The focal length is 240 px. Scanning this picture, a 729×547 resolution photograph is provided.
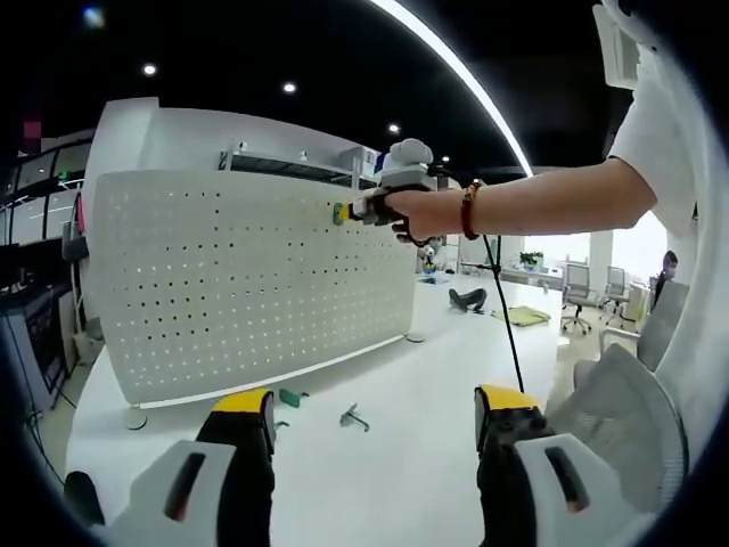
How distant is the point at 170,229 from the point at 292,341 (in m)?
0.293

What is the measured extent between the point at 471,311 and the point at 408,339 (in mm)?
424

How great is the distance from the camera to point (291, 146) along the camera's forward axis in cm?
268.7

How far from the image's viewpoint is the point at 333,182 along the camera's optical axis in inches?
125.38

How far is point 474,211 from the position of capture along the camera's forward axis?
232 mm

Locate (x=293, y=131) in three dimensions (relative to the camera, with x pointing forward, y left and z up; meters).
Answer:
(2.646, 1.017, 1.948)

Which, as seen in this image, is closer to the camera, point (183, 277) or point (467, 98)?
point (183, 277)

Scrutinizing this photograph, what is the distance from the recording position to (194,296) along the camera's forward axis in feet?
0.962

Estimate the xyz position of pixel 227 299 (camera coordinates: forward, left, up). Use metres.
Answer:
(0.333, 0.226, -0.032)

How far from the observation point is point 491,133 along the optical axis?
3.089 metres

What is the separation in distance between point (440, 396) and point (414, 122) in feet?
12.610

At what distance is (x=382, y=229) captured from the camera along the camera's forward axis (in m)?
0.549

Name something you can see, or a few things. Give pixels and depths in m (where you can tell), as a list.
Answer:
- white table (433,353): 0.568 m
- cable (505,311)
- white pegboard mounting plate (251,279): 0.358 m

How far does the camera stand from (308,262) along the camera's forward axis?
430 millimetres

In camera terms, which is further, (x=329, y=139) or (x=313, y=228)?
(x=329, y=139)

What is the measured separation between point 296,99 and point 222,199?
3.187 metres

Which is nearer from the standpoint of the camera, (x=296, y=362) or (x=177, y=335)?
(x=177, y=335)

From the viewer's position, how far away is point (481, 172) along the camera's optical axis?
4719 millimetres
